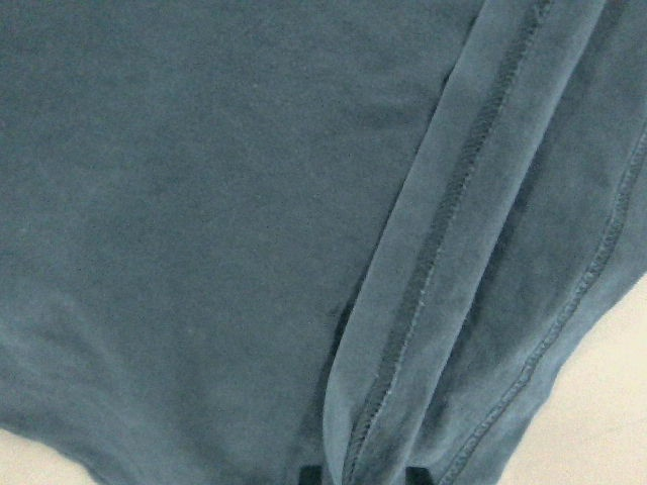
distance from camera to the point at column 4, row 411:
17.1 centimeters
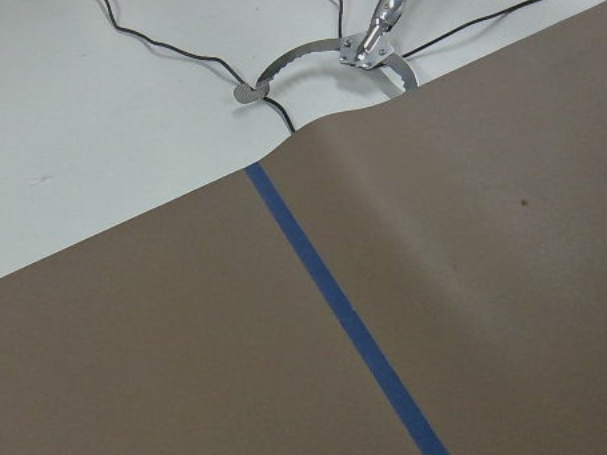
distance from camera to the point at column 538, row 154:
37.4 centimeters
